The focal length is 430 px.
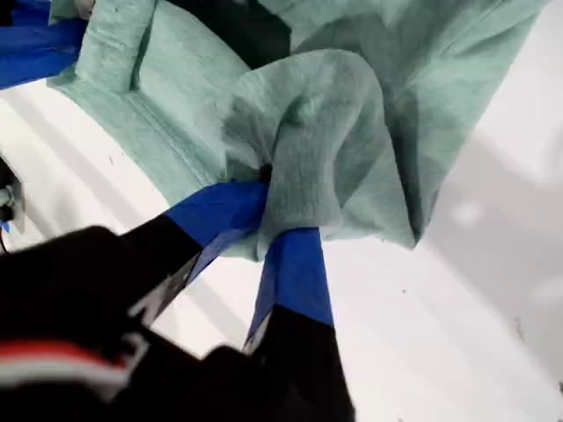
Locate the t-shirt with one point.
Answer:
(325, 132)

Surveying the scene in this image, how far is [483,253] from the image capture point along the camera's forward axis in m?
0.174
